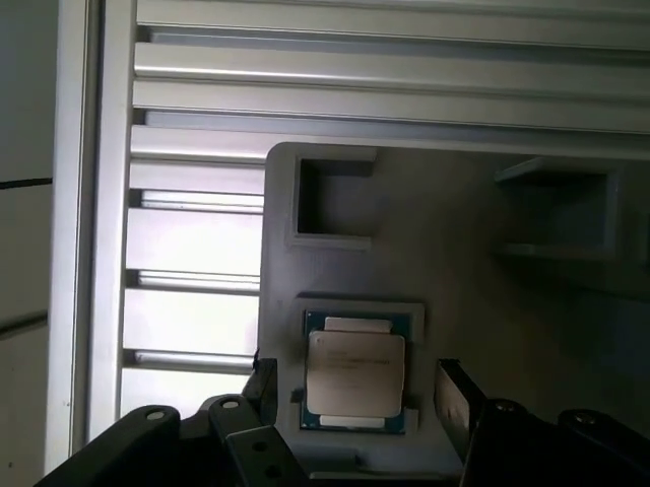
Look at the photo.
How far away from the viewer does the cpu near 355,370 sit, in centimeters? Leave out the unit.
17.5
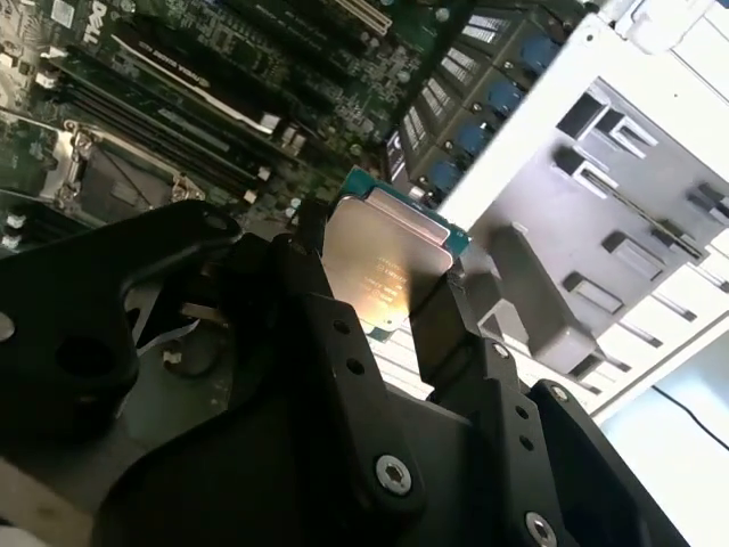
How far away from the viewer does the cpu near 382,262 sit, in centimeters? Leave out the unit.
14.3
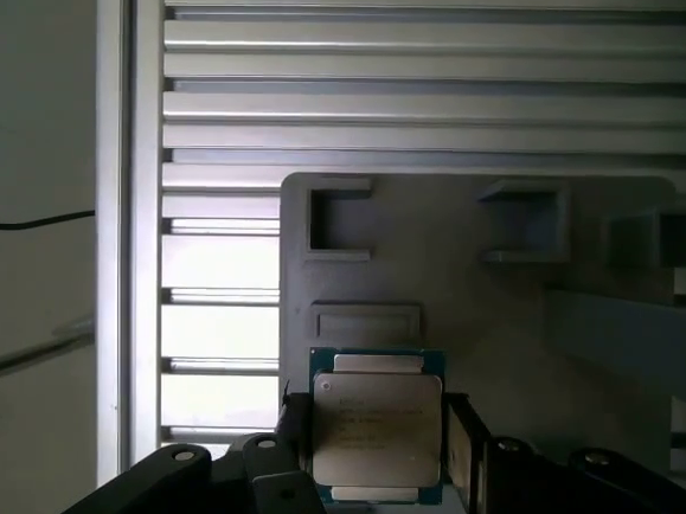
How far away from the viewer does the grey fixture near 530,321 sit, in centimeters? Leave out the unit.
25.6
